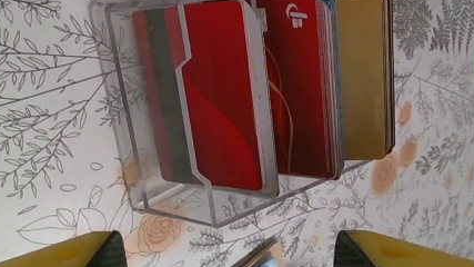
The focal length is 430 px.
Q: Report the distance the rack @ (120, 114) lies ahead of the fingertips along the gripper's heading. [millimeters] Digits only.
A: 113
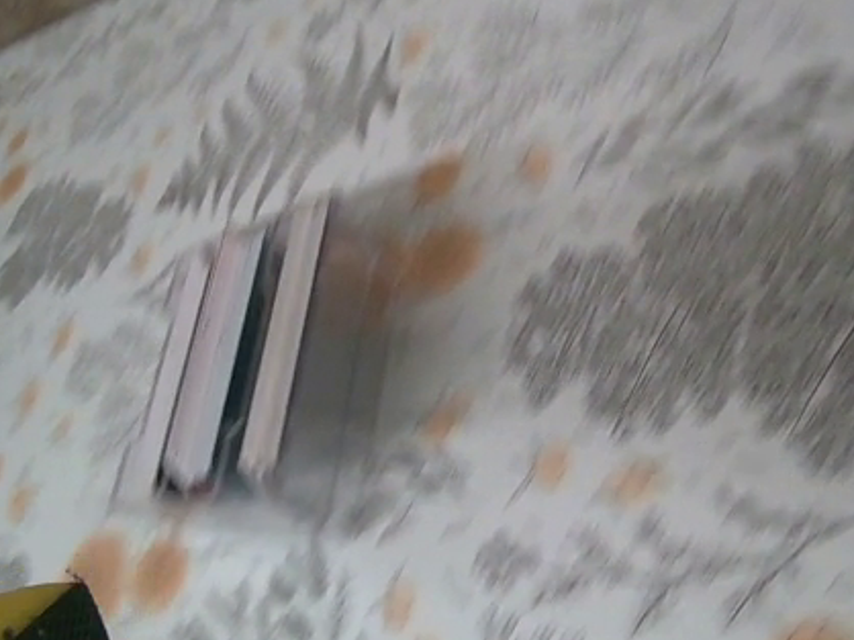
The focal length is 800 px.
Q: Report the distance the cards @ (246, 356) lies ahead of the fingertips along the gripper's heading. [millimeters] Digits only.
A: 155
